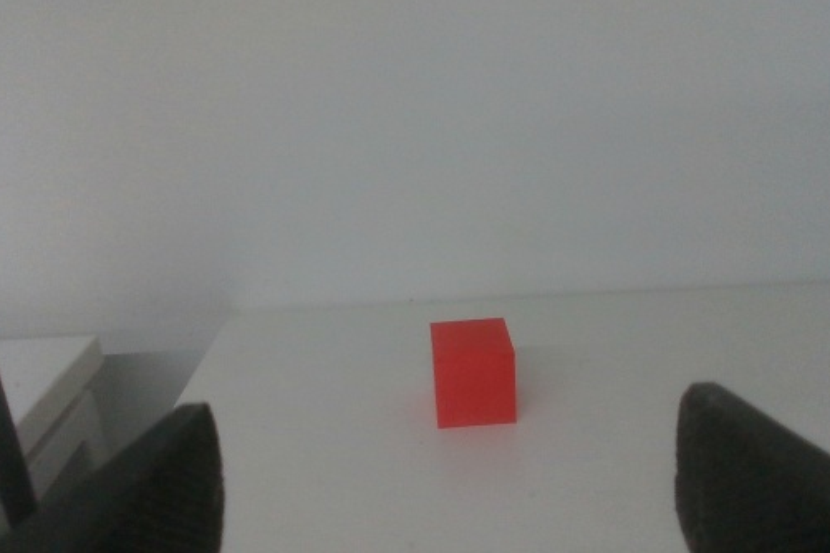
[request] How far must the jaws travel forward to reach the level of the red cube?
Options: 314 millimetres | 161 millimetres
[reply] 314 millimetres
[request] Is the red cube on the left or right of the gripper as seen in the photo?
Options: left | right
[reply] right
